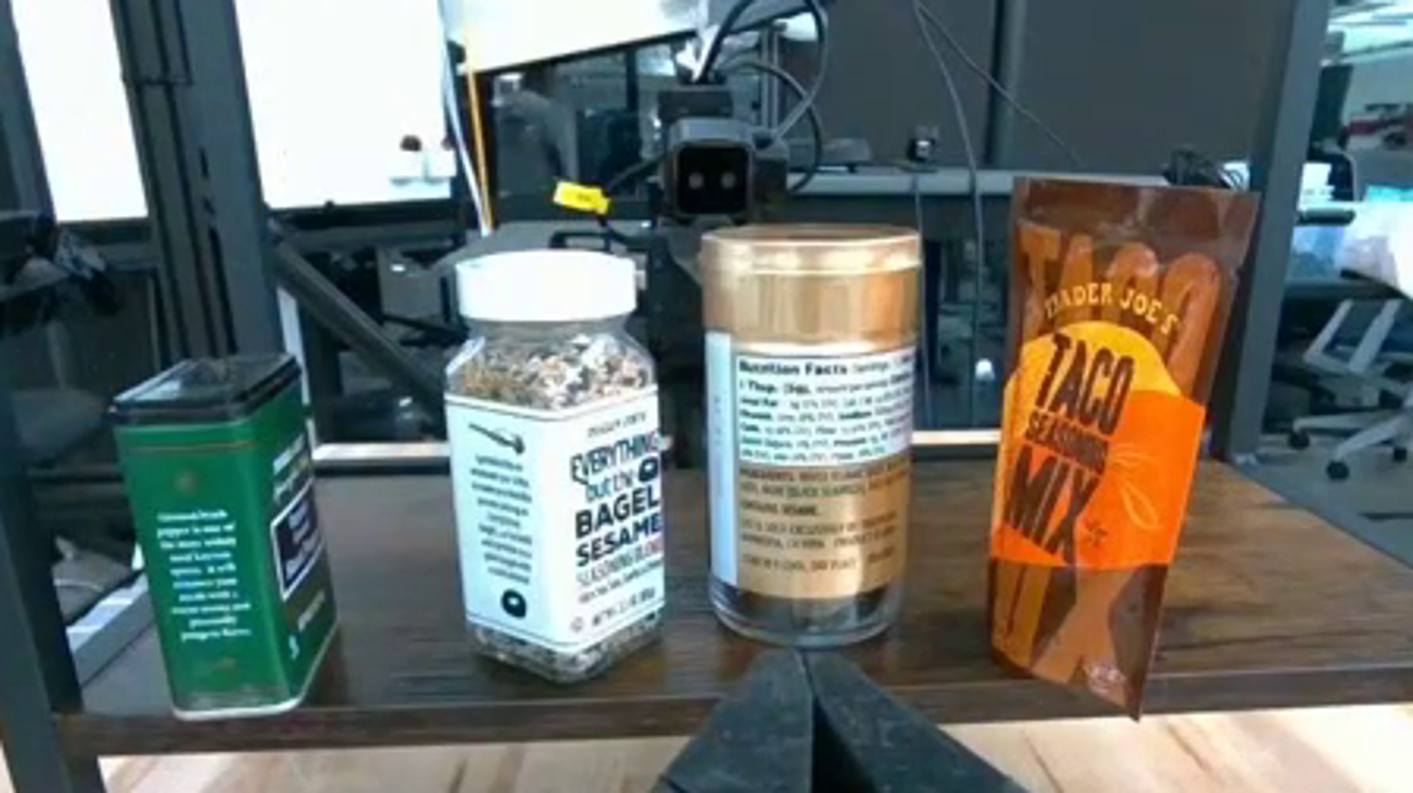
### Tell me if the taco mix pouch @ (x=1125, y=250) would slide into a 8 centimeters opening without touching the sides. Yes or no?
Yes.

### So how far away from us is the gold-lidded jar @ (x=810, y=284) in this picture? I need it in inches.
10.2 inches from the camera.

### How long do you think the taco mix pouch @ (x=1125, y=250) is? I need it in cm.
Approximately 12.5 centimeters.

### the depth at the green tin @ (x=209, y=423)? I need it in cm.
It's about 24.7 centimeters away.

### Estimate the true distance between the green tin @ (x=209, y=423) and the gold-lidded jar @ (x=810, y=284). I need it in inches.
Best guess: 6.0 inches.

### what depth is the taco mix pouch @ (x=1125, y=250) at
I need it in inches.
About 9.2 inches.

